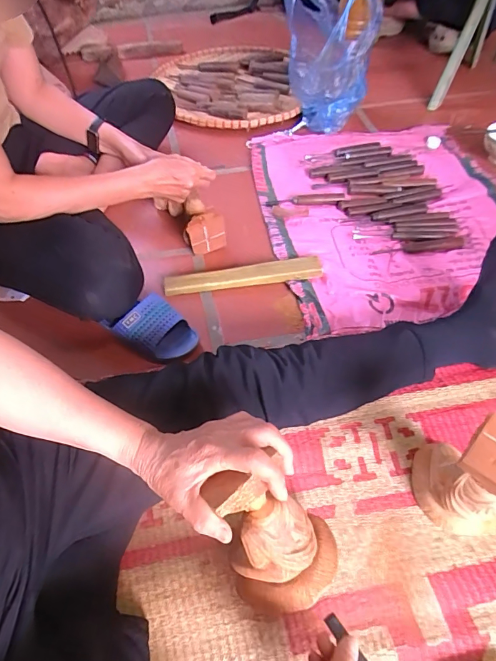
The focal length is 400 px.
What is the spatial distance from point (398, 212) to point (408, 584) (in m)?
0.670

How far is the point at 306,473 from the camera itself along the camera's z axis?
1.742 feet

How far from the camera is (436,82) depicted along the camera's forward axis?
3.788ft

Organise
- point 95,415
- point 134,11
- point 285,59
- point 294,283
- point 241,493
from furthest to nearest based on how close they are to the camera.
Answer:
1. point 134,11
2. point 285,59
3. point 294,283
4. point 95,415
5. point 241,493

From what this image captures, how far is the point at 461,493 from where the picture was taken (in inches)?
17.34

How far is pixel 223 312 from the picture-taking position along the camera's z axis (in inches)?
27.95

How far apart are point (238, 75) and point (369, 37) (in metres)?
0.416

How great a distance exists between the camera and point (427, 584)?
45.4cm

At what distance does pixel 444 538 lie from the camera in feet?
1.598

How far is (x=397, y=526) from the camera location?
1.621 ft

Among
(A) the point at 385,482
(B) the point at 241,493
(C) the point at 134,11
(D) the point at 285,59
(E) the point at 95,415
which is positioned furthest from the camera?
(C) the point at 134,11

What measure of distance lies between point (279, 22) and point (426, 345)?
1.376 m

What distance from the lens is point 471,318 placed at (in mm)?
605

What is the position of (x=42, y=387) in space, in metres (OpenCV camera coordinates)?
(-0.190, 0.052, 0.355)

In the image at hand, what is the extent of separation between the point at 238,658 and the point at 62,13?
55.65 inches

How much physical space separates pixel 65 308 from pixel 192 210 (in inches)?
11.94

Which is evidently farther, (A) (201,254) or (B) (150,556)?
(A) (201,254)

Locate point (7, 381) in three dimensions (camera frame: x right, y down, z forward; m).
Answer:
(-0.216, 0.046, 0.343)

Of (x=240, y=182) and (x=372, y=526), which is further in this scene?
(x=240, y=182)

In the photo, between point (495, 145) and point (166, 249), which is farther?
point (495, 145)

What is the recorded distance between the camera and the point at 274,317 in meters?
0.702

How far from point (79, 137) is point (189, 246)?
0.996 feet

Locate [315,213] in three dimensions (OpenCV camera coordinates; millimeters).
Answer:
(134, -233, 858)
